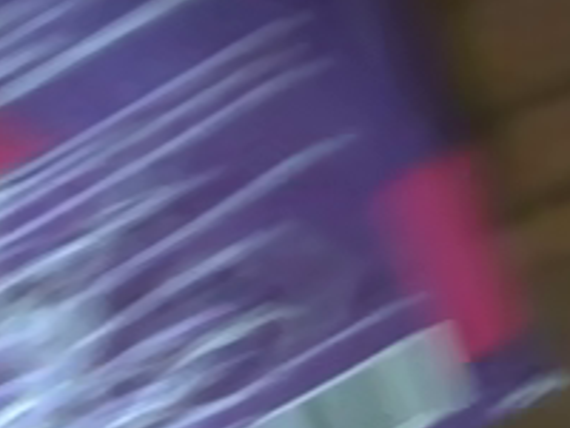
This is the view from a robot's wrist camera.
[request] does point (180, 281) exceed 8.1cm in distance from the camera
Write 1 for yes and 0 for no.
[reply] 1
[request] Is point (115, 221) or point (565, 238) the nearer one?
[reply] point (115, 221)
[request] What distance is point (371, 21) from the camera at in centimeters?
[reply] 14.3
